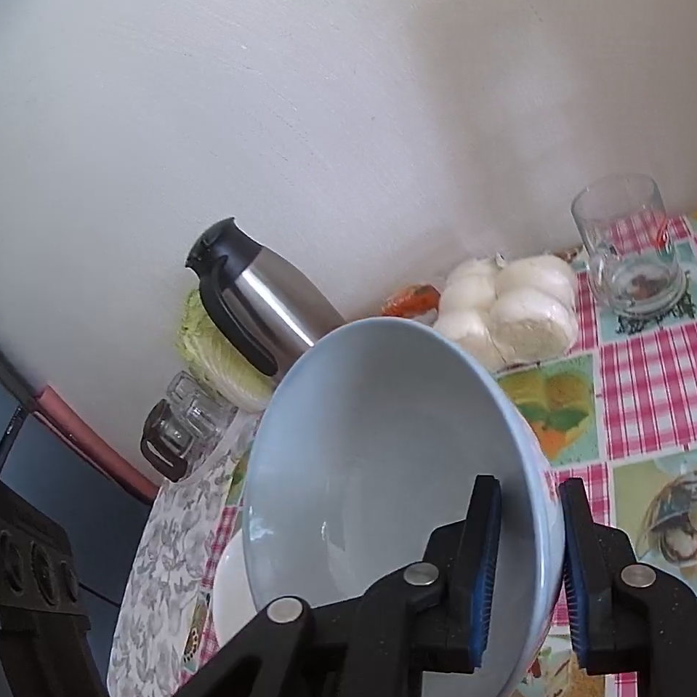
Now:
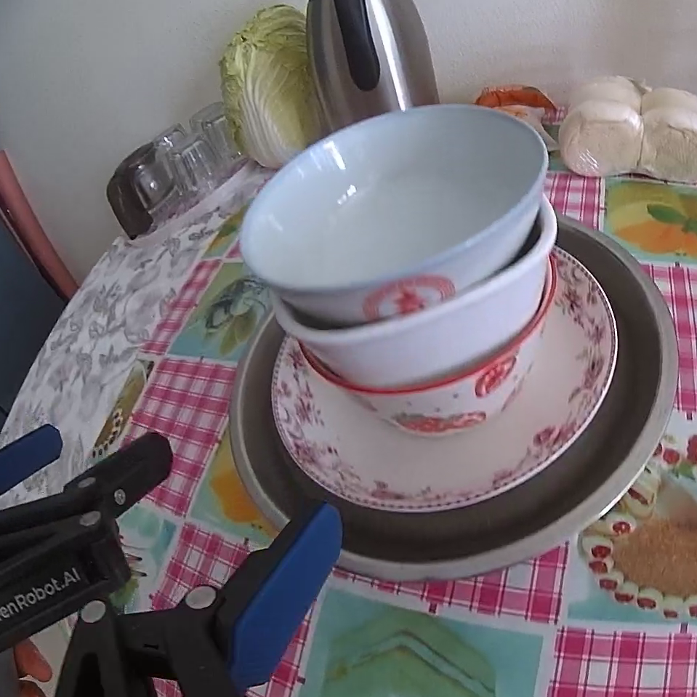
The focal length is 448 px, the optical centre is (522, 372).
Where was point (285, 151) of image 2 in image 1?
[256, 402]
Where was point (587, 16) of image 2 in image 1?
[446, 189]
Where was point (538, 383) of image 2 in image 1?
hidden
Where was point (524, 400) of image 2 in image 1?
hidden
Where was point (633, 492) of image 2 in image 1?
hidden
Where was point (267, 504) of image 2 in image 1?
out of view
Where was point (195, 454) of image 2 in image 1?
hidden
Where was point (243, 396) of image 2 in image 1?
hidden
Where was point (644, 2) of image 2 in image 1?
[486, 151]
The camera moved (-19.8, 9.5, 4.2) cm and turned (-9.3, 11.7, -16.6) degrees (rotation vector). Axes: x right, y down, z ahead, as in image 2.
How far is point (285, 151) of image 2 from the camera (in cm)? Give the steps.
In image 1: (256, 402)
Lens distortion: too large to triangulate
Depth by eye ≈ 43.8 cm
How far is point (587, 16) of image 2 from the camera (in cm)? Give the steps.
In image 1: (446, 189)
Lens distortion: too large to triangulate
Depth by eye ≈ 42.3 cm
